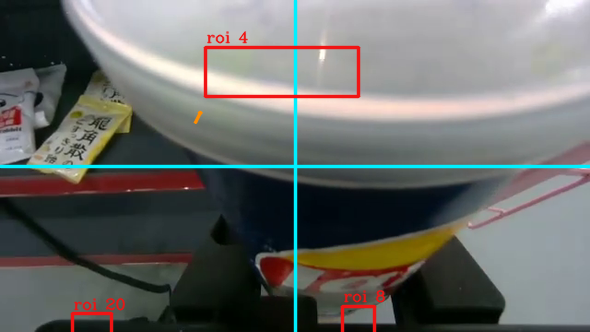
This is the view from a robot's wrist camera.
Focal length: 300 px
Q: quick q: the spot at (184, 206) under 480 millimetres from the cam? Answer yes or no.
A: No
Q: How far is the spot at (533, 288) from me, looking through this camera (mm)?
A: It's roughly 980 millimetres from the lens.
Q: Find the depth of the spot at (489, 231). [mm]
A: 1071 millimetres or so.
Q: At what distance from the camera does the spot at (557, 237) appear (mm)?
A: About 1054 millimetres.
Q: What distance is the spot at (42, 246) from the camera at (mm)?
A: About 929 millimetres from the camera.
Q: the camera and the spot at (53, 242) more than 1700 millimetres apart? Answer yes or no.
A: No
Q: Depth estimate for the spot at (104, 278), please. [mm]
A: 965 millimetres, roughly.
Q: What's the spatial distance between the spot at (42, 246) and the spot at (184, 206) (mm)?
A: Roughly 440 millimetres in a straight line.
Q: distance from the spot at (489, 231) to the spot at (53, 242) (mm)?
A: They're about 1441 millimetres apart.
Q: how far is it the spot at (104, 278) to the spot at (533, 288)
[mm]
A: Just about 1381 millimetres.
